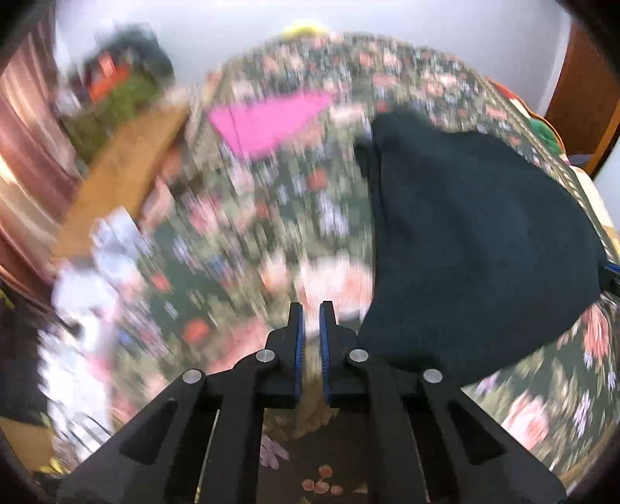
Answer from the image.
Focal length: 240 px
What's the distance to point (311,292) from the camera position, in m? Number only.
0.149
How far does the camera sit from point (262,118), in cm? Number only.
38.9
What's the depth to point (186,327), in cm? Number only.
19.1
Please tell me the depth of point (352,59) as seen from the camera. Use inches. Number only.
19.3
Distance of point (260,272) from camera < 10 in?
Yes.
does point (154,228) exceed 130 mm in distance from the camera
Yes.
